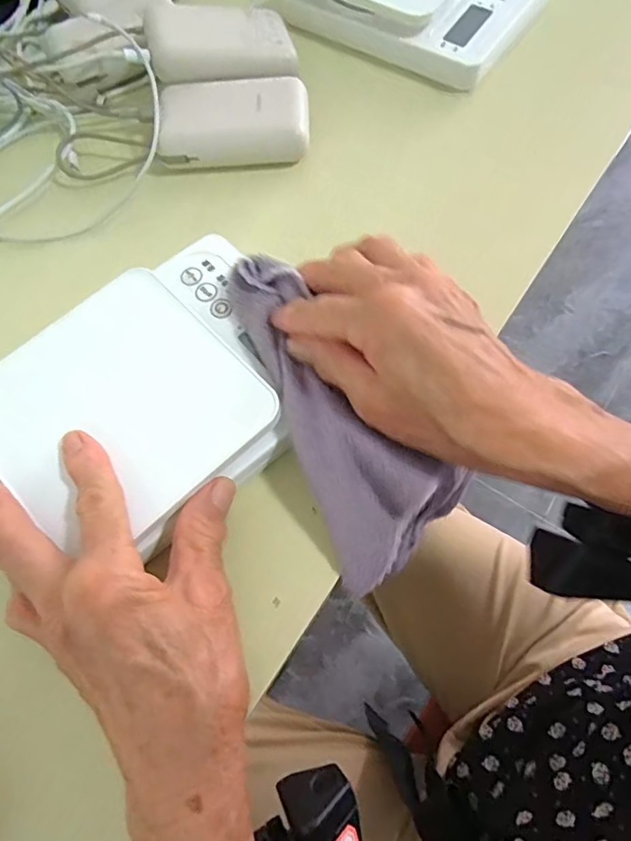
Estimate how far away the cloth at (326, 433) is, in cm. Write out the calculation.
Endpoints: (242, 257), (377, 587)
Real size ≈ 18.4 cm
Size in the image = √((377 - 242)² + (587 - 257)²) = 357 px
Focal length ≈ 530 px
Depth = focal length × real size / size in the image = 530 × 18.4 / 357 = 27.3 cm
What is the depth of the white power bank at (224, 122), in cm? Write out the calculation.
Endpoints: (160, 127), (309, 119)
Real size ≈ 10.3 cm
Size in the image = √((309 - 160)² + (127 - 119)²) = 149 px
Depth = focal length × real size / size in the image = 530 × 10.3 / 149 = 36.6 cm
